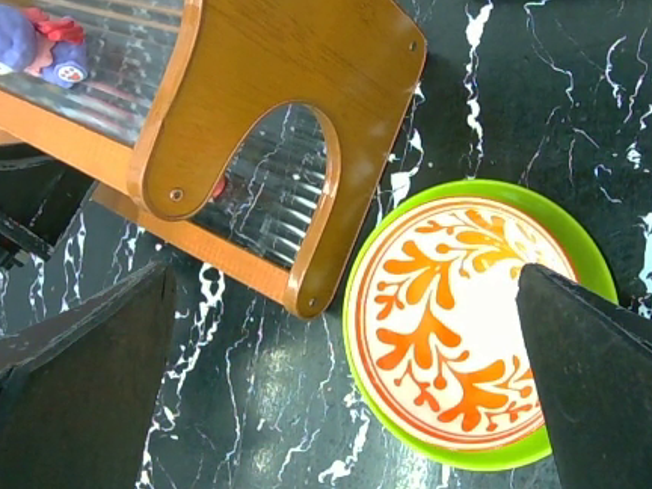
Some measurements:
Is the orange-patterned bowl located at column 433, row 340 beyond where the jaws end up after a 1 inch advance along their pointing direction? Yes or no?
Yes.
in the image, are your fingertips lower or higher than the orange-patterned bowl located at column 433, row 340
In the image, the fingertips appear higher than the orange-patterned bowl located at column 433, row 340.
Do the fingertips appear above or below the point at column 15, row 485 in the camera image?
The fingertips appear above the point at column 15, row 485 in the camera image.
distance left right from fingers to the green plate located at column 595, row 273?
The horizontal offset in the image from the tool tip to the green plate located at column 595, row 273 is 11.9 centimeters right.
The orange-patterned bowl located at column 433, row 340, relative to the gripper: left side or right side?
The orange-patterned bowl located at column 433, row 340 is positioned to the gripper's right.
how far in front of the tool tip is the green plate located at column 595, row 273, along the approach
To be level with the green plate located at column 595, row 273, the gripper must still advance 7.3 centimeters.
